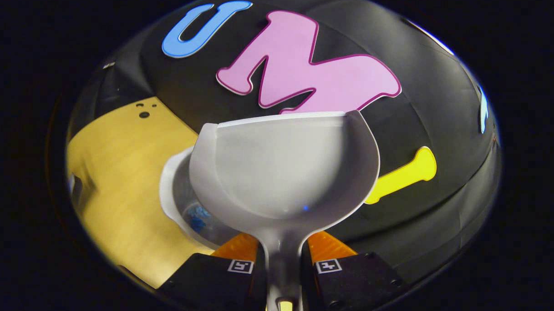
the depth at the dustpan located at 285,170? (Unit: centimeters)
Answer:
approximately 17.2 cm
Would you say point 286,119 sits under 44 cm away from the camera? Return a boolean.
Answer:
true
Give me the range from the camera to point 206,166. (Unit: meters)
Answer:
approximately 0.169 m
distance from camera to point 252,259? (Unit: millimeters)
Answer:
approximately 72 mm
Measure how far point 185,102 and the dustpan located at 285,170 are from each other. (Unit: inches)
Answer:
approximately 20.0 in
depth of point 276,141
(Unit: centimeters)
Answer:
approximately 18.2 cm
